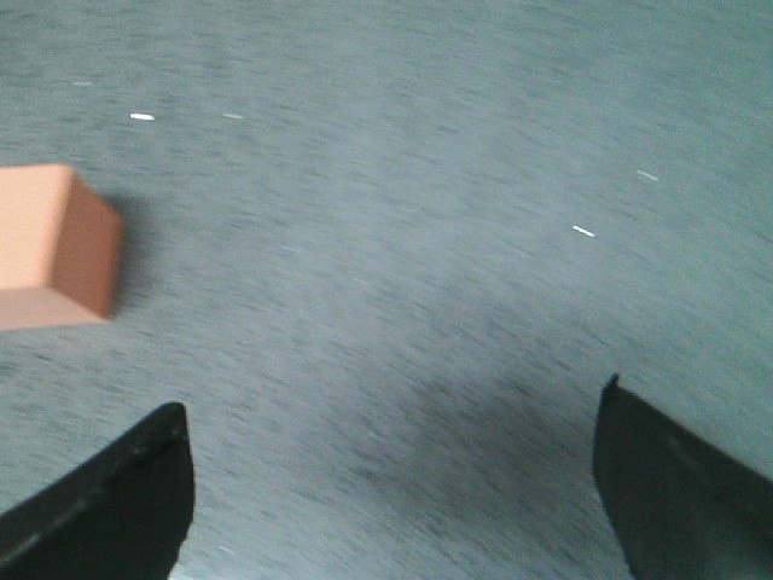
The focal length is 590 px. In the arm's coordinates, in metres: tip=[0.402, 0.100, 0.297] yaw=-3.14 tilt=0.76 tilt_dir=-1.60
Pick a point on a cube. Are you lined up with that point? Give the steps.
Cube: at (60, 232)
Where the gripper would land if lowered vertically: (389, 493)
Gap right in the image ≈ -0.145 m
Gap up in the image ≈ 0.109 m
Image right, in the arm's axes = (cos(yaw), sin(yaw)) = (cos(-3.14), sin(-3.14)) = (-1.000, -0.002)
Image up, in the arm's axes = (-sin(yaw), cos(yaw)) = (0.002, -1.000)
Move = gap right × image right + gap up × image up = -0.145 × (-1.000, -0.002) + 0.109 × (0.002, -1.000) = (0.145, -0.109) m
New position = tip + move = (0.402, 0.100) + (0.145, -0.109) = (0.547, -0.009) m
Distance to move = √(0.145² + (-0.109)²) = 0.181 m
Lined up (within 0.02 m)? 0.181 ≥ 0.02, so no
